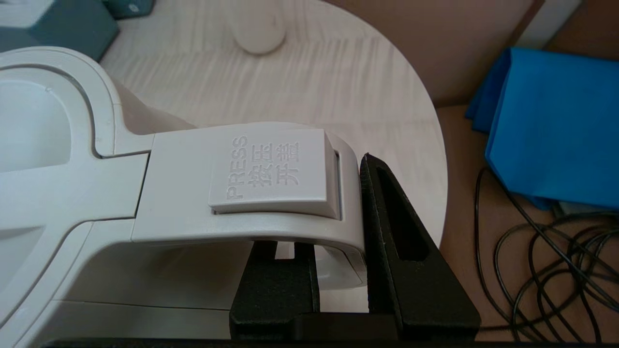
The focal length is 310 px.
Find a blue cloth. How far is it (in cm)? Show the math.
Location: (544, 105)
Opposite edges: (542, 207), (543, 51)
Size in the image = sqrt((543 - 542)**2 + (207 - 51)**2) = 156 px
Real size ~ 26.8 cm
Depth = focal length * real size / size in the image = 310 * 26.8 / 156 = 53.3 cm
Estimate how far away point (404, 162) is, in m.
0.321
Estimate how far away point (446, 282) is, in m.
0.074
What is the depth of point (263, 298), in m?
0.072
